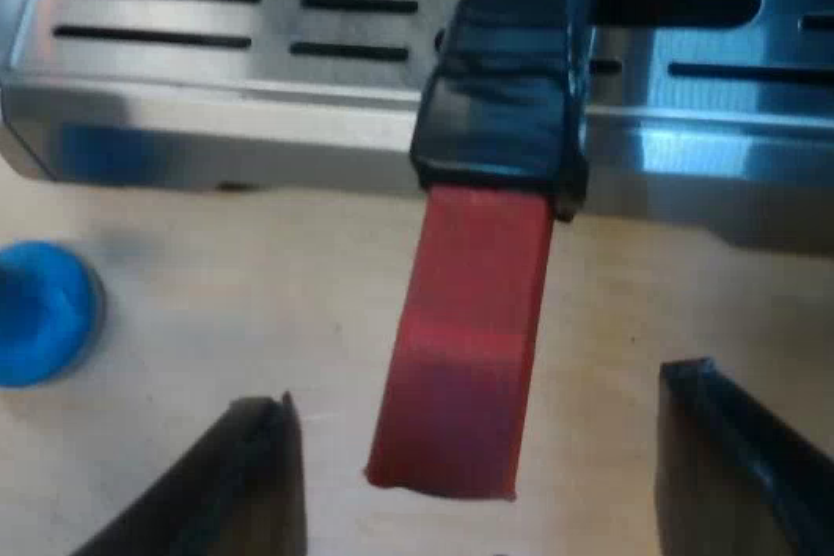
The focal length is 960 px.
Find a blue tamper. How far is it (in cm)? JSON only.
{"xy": [14, 310], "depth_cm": 30.5}
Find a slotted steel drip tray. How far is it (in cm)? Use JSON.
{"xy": [258, 11], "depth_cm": 29.0}
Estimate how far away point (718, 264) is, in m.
0.299
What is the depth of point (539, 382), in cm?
29.9
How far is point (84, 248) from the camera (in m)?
0.341
